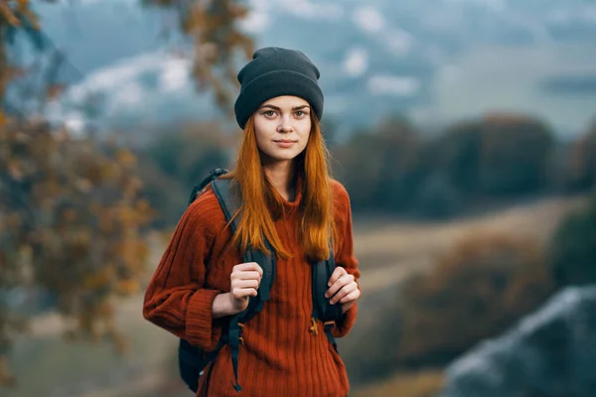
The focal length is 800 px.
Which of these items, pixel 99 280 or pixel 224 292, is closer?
pixel 224 292

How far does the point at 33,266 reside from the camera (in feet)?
21.3

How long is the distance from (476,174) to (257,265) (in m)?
11.3

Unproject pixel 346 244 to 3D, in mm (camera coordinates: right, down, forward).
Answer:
(145, 139, 2406)

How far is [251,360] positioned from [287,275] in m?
0.25

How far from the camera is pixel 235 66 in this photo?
22.6ft

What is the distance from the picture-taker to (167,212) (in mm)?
12172

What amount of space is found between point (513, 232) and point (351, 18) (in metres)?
5.51

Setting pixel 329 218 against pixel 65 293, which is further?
pixel 65 293

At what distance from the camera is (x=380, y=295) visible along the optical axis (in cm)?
1082

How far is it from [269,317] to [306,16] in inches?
472

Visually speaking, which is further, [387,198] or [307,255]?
[387,198]

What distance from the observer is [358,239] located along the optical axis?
1288cm

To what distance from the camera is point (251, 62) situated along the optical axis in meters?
2.22

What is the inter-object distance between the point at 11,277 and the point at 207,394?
453cm

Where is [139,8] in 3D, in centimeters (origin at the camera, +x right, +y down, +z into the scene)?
(-127, -152, 641)

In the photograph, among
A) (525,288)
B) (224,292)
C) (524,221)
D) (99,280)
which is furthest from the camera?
(524,221)

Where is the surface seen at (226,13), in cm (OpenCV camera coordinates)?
(-58, -152, 659)

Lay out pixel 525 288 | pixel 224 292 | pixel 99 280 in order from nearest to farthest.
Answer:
1. pixel 224 292
2. pixel 99 280
3. pixel 525 288

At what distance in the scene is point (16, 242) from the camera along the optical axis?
20.1ft

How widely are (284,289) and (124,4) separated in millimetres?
5517

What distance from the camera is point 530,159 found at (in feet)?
42.0

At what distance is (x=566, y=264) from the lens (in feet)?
30.8
